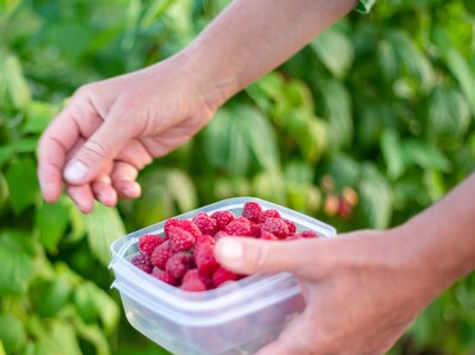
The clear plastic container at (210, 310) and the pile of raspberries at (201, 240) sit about 6 cm from each other.
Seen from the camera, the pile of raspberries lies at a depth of 84 cm.
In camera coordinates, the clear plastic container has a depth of 80 cm.
